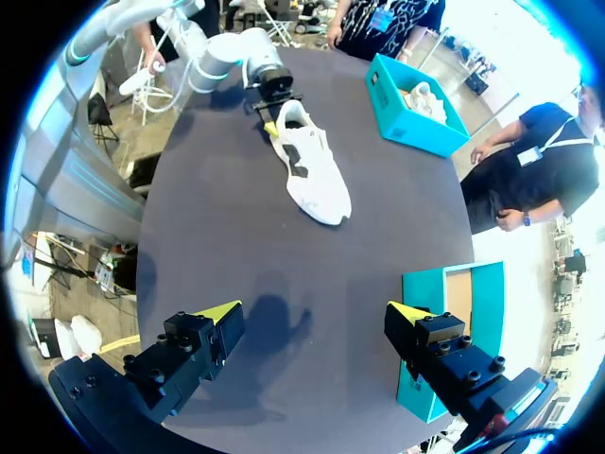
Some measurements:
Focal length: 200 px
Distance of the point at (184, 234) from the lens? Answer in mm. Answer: about 372 mm
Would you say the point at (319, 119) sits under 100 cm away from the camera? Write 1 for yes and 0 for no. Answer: 1
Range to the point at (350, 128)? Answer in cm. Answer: about 52.9 cm
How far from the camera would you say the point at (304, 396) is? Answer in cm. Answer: about 33.4 cm
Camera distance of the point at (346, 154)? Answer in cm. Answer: about 49.9 cm
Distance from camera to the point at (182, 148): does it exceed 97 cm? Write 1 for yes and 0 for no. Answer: 0
